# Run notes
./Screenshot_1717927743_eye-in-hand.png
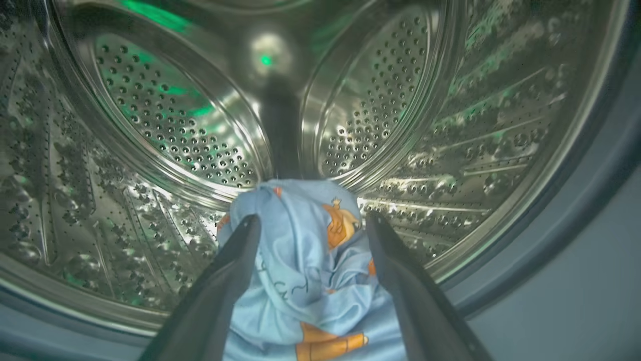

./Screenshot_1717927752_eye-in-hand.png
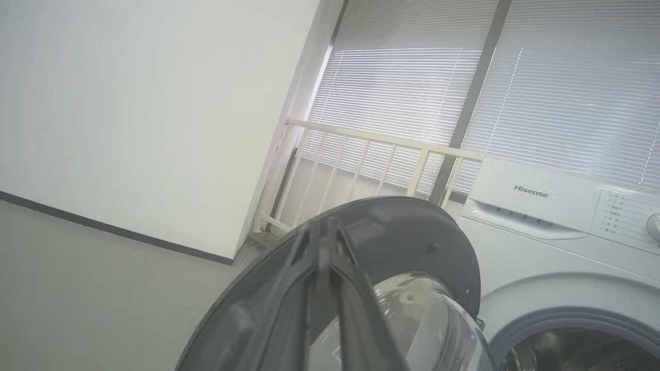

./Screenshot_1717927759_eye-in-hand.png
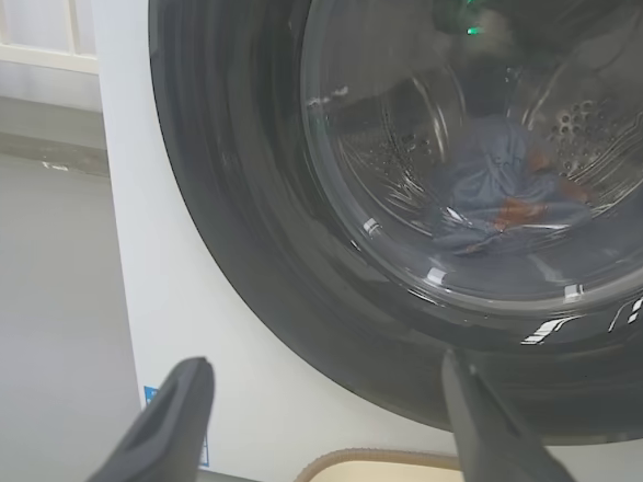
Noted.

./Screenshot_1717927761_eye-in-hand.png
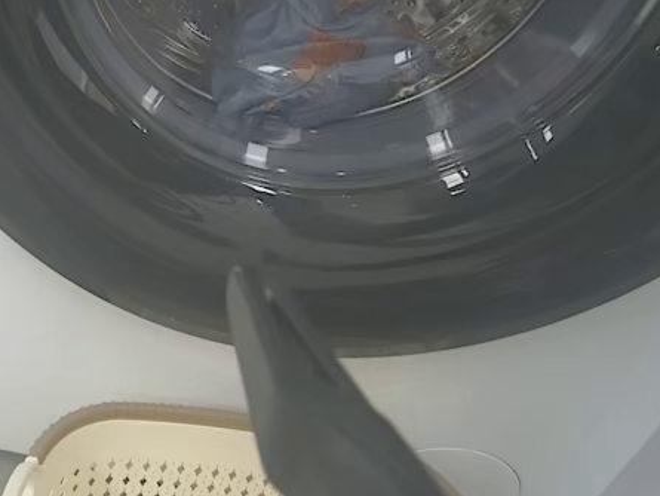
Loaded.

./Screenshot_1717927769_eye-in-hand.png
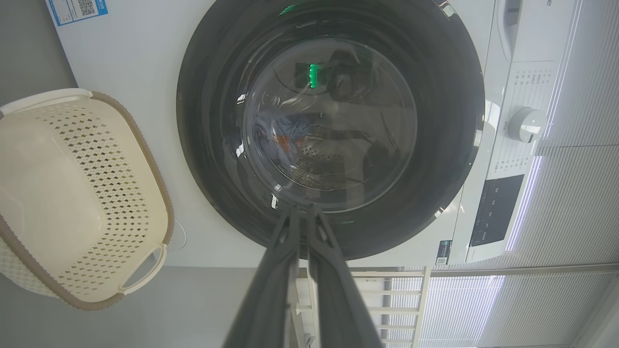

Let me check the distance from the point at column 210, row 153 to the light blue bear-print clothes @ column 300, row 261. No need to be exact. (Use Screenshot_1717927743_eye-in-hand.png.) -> 0.30 metres
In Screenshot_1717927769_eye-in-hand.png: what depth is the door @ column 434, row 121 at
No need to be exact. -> 0.37 metres
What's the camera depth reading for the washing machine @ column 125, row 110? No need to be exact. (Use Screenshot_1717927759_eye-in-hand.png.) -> 0.43 metres
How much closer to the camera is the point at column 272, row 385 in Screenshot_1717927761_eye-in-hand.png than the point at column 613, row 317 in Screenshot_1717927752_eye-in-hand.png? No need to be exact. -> 0.29 metres
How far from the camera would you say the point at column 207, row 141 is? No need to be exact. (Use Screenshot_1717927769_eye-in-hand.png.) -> 0.40 metres
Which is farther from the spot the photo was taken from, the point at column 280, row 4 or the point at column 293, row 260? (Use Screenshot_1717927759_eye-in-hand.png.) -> the point at column 293, row 260
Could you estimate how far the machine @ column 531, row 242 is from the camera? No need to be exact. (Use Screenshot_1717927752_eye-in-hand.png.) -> 0.44 metres
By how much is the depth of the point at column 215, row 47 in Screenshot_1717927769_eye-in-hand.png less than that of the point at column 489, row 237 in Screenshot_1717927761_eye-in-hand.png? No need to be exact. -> 0.09 metres
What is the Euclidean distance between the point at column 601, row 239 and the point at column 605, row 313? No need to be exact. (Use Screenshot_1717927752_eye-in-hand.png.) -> 0.12 metres
